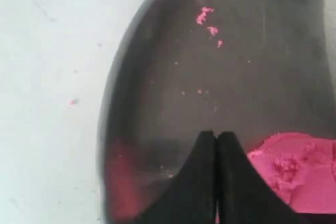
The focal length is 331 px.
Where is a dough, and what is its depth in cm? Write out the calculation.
Pixel: (322, 173)
Edge pixels: (325, 214), (327, 139)
Size in the image = √((327 − 325)² + (214 − 139)²) = 75 px
Actual size ≈ 3.1 cm
Distance = focal length × actual size / size in the image = 331 × 3.1 / 75 = 13.7 cm
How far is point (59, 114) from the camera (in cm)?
15.8
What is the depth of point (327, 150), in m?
0.149
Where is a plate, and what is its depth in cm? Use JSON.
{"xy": [160, 42], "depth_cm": 17.2}
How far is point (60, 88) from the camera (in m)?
0.161
